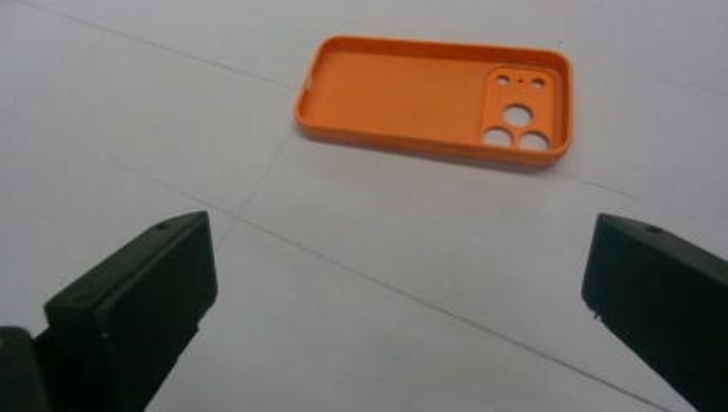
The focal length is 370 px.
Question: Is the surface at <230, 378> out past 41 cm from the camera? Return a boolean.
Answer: false

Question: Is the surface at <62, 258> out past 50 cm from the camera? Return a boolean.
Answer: false

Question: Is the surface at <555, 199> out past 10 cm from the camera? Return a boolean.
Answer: true

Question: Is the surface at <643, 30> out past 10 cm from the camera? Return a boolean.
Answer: true

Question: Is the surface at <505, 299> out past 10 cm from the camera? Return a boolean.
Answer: true

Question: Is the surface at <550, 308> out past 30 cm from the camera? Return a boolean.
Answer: false

